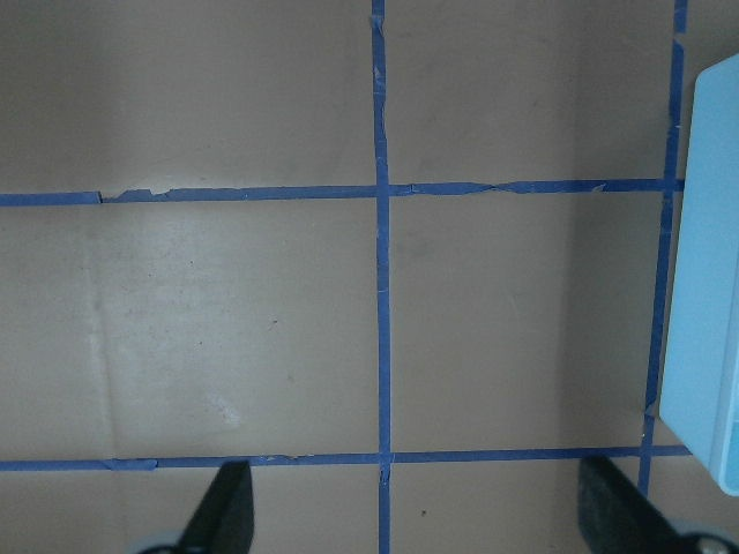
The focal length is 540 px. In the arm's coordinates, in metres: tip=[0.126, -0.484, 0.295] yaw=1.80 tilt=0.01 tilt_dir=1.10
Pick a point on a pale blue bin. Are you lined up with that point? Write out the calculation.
Pale blue bin: at (699, 409)
Spot straight below the gripper: (383, 303)
Gap right in the image ≈ 0.243 m
Gap up in the image ≈ -0.081 m
Image right, in the arm's axes = (cos(yaw), sin(yaw)) = (cos(1.80), sin(1.80)) = (-0.227, 0.974)
Image up, in the arm's axes = (-sin(yaw), cos(yaw)) = (-0.974, -0.227)
Move = gap right × image right + gap up × image up = 0.243 × (-0.227, 0.974) + (-0.081) × (-0.974, -0.227) = (0.024, 0.255) m
Goal = tip + move = (0.126, -0.484) + (0.024, 0.255) = (0.150, -0.229) m
Distance to move = √(0.024² + 0.255²) = 0.256 m
Lined up (within 0.02 m)? 0.256 ≥ 0.02, so no
